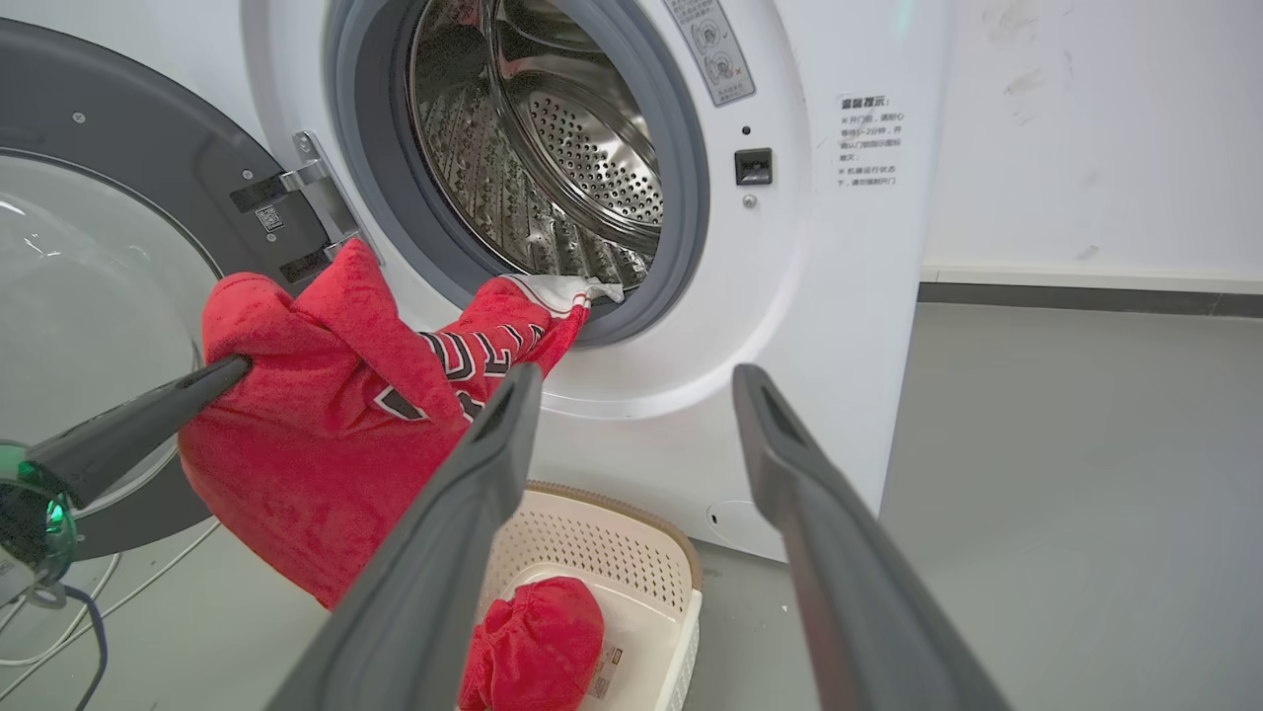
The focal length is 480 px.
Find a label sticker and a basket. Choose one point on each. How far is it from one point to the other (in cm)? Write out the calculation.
Label sticker: pixel (870, 139), depth ≈ 25.1 cm
Basket: pixel (576, 534), depth ≈ 58.3 cm
Difference across the image ≈ 38.4 cm
Depth difference = 58.3 - 25.1 = 33.2 cm
Distance = √(difference across the image² + depth difference²) = √(38.4² + 33.2²) = 50.8 cm
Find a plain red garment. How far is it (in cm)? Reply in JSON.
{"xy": [541, 630], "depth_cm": 49.2}
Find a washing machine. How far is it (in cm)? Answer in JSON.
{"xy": [668, 146], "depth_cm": 31.4}
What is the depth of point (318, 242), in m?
0.474
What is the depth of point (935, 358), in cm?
79.8
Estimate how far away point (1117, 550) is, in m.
0.509
